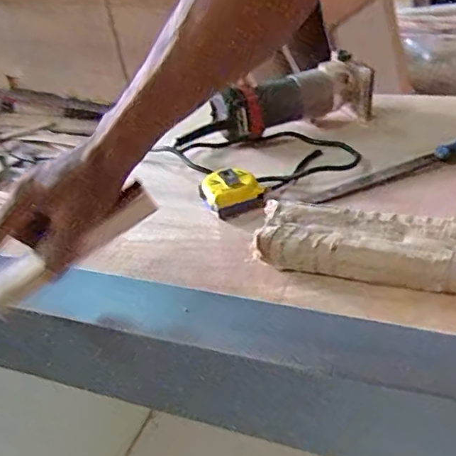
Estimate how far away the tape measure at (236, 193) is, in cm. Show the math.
Edge pixels: (198, 192), (264, 192)
Physical size ≈ 7.8 cm
Size in the image = 264 - 198 = 66 px
Focal length ≈ 550 px
Depth = focal length × physical size / size in the image = 550 × 7.8 / 66 = 65.0 cm
